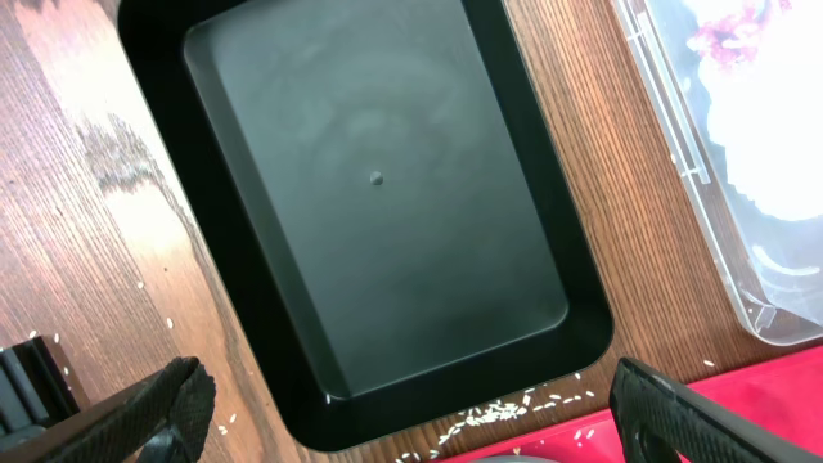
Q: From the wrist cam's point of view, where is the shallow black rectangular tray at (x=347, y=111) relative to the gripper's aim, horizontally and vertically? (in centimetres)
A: 3.9 centimeters left, then 2.7 centimeters up
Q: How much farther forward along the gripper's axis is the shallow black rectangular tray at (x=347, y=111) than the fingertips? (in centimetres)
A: 18.8 centimeters
